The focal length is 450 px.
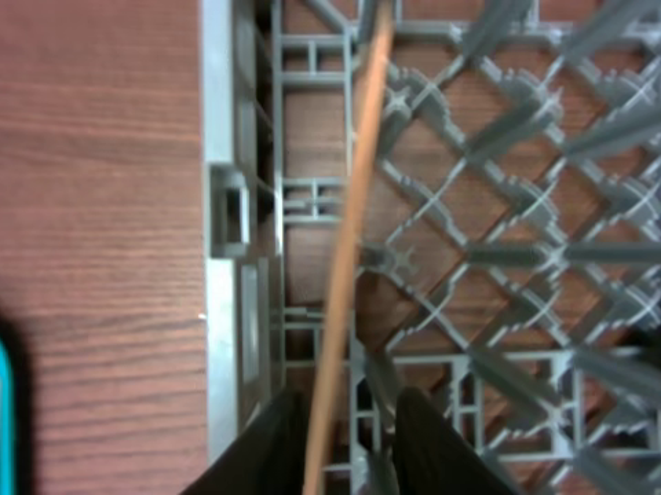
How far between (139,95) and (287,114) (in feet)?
0.260

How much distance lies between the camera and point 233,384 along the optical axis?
0.453 feet

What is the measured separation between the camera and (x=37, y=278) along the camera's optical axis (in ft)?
0.791

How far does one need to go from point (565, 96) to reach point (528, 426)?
0.588 ft

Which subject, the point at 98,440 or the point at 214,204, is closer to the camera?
the point at 214,204

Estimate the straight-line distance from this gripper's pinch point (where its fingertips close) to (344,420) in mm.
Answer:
148

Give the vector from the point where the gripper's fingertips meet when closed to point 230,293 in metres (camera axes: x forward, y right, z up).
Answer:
(0.045, -0.034, 0.020)

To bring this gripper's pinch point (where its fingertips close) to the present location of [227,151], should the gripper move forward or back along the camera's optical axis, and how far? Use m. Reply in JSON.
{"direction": "forward", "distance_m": 0.045}

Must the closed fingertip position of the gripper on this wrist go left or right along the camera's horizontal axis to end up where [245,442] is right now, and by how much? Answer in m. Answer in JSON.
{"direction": "left", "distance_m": 0.017}

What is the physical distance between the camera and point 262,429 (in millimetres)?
72

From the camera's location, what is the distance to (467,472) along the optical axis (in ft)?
0.192

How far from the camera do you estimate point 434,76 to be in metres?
0.242

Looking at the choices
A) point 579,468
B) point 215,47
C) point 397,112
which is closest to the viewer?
point 215,47

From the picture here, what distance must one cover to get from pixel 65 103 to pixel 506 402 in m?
0.282

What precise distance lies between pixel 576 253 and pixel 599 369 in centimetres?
5.5

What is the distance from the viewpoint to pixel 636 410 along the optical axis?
0.715ft

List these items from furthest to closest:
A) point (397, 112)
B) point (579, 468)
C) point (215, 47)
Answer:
point (579, 468) > point (397, 112) > point (215, 47)

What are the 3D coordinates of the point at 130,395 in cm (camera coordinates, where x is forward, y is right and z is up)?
(24.1, -10.6, -7.9)

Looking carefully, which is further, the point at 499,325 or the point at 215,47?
the point at 499,325

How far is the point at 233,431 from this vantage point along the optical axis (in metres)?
0.139

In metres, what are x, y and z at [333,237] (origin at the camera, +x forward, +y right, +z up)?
(0.240, 0.002, 0.006)

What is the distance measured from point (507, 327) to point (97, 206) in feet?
0.737

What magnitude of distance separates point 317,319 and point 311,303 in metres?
0.011

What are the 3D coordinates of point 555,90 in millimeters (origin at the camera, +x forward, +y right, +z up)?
(240, 125, 87)

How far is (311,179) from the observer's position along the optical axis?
237 millimetres

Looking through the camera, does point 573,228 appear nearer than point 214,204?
No

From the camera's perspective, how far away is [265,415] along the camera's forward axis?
0.253ft
